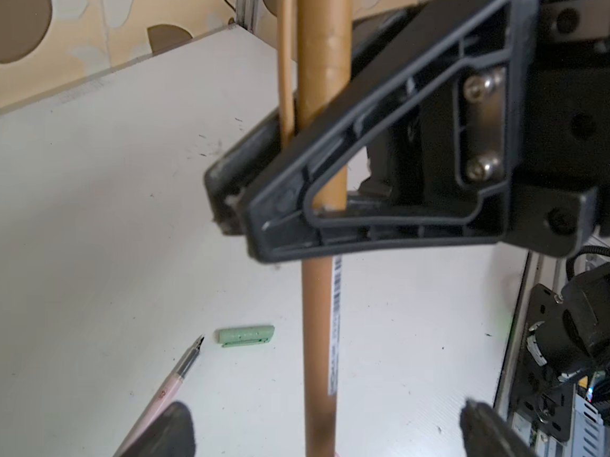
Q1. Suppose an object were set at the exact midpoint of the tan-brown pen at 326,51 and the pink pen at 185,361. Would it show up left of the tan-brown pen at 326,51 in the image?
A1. Yes

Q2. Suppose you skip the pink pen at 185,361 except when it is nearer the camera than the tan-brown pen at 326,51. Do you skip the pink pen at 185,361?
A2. Yes

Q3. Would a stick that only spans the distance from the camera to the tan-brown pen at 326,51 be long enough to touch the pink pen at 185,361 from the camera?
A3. No

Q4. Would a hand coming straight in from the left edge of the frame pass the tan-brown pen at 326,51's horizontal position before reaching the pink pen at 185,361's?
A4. No

